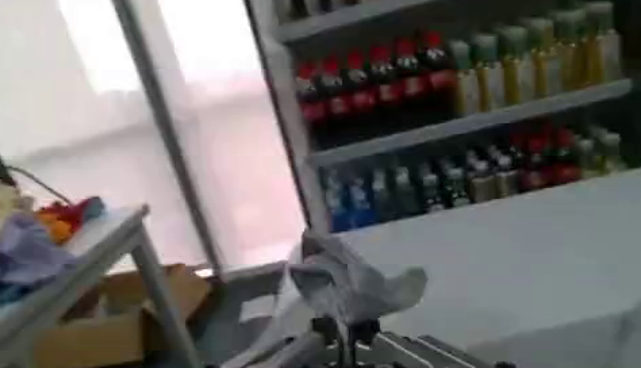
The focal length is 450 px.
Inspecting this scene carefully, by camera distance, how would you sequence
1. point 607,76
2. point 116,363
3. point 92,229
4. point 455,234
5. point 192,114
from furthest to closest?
point 192,114
point 116,363
point 607,76
point 92,229
point 455,234

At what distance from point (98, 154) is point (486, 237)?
2057 mm

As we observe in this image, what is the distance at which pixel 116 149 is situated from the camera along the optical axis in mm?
2084

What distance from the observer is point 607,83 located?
121.3 centimetres

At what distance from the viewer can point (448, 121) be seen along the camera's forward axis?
4.210 feet

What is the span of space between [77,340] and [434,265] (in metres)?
1.84

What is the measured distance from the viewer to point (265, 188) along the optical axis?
82.62 inches

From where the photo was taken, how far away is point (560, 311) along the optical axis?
1.045 feet

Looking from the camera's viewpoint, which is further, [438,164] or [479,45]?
[438,164]

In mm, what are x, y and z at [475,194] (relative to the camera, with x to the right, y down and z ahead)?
(457, 32, 1323)

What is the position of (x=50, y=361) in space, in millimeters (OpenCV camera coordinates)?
(-1138, 749, 1808)

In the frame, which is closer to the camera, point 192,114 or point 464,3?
point 464,3

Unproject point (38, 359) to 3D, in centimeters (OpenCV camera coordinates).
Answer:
(-119.5, 74.1, 181.7)

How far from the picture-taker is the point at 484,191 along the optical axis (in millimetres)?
1306

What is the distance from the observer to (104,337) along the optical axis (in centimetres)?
175.5

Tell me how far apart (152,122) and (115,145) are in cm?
21.9

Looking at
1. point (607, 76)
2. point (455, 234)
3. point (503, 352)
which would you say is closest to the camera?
point (503, 352)

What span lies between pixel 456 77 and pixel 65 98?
5.623 feet

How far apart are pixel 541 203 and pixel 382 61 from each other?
0.86 m

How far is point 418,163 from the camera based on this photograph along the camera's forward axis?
1505 millimetres

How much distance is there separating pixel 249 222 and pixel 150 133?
2.001 ft

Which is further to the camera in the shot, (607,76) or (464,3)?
(464,3)

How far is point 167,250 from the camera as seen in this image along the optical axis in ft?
7.31
